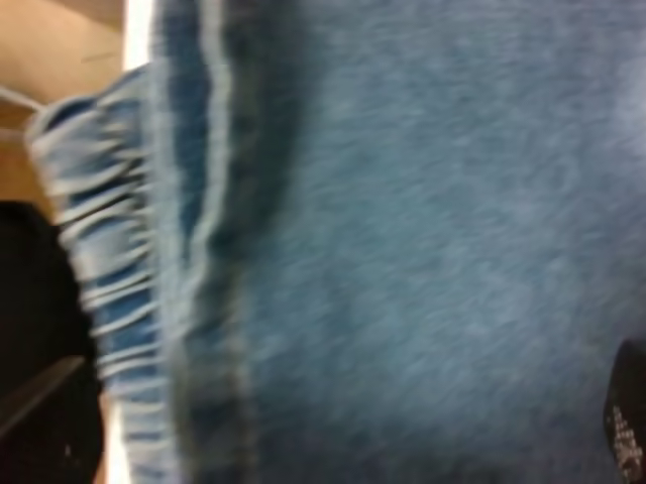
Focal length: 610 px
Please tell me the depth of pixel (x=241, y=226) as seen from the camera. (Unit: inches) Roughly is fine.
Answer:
6 inches
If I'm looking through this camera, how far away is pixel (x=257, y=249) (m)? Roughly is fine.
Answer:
0.15 meters
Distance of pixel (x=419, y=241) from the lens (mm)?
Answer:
151 millimeters
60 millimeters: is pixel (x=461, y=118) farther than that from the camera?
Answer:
yes
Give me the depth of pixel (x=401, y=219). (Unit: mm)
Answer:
150 millimeters
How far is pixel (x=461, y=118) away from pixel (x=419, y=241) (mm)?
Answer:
31 millimeters
